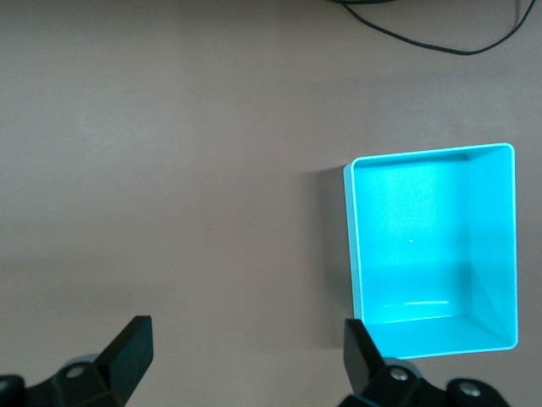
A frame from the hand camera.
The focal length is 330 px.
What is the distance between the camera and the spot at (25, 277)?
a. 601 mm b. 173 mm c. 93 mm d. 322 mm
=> a.
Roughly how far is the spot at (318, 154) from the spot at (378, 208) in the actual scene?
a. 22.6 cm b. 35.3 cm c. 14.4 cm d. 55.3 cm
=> c.
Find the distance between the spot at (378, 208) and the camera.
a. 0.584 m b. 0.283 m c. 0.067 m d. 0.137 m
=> a.
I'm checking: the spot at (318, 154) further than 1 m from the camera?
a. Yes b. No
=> b.
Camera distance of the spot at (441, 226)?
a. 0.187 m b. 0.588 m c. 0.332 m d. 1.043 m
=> b.
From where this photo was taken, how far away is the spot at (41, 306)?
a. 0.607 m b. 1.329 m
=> a.
